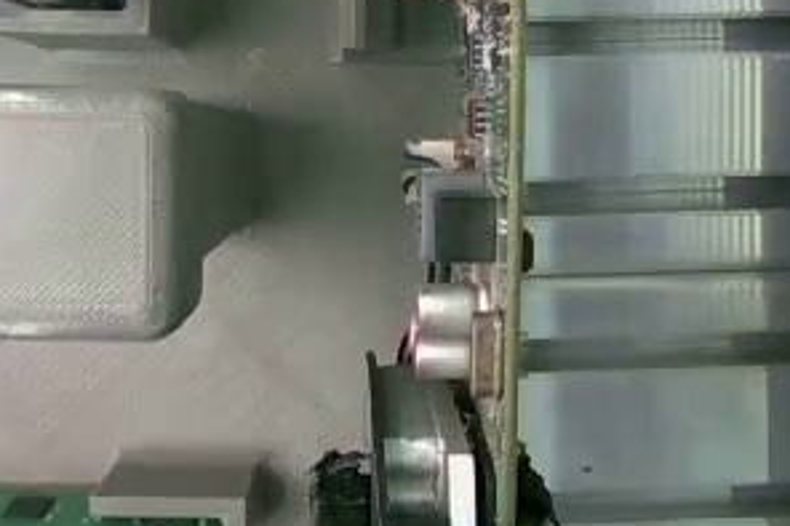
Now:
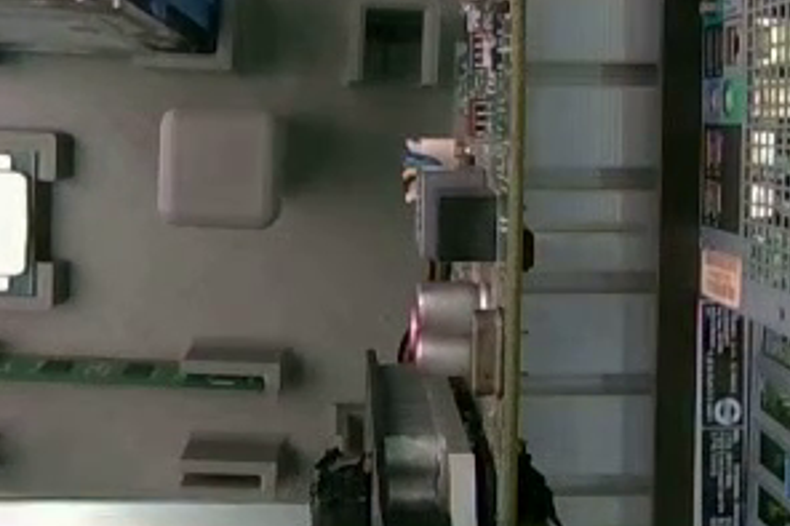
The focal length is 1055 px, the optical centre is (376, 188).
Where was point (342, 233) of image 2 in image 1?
[340, 286]
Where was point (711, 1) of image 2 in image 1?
out of view
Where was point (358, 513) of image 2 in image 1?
on the gripper
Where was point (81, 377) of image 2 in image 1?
out of view
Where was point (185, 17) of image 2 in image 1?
out of view
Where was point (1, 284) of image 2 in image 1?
out of view
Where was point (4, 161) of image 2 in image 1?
out of view
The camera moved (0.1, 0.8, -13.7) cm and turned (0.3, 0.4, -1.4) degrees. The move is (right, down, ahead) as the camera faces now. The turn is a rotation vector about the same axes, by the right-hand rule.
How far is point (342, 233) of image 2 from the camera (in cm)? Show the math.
In image 1: (340, 286)
Lens distortion: small
Without the rotation = (340, 286) rotated by (-0.3, -0.4, 1.4) degrees = (330, 291)
Disparity in y = 291 - 233 = 58 px
Pixels from centre = 291 - 188 = 103 px
Depth = (focal length * move down - pixels from centre * move ahead) / disparity = (1055 * 0.8 - 103 * (-13.7)) / 58 = (844 - (-1411.1)) / 58 = 2255.1 / 58 = 38.9 cm
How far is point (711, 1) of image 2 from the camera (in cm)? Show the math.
In image 1: out of view, so can't triangulate
Estimated depth ~ 36.9 cm
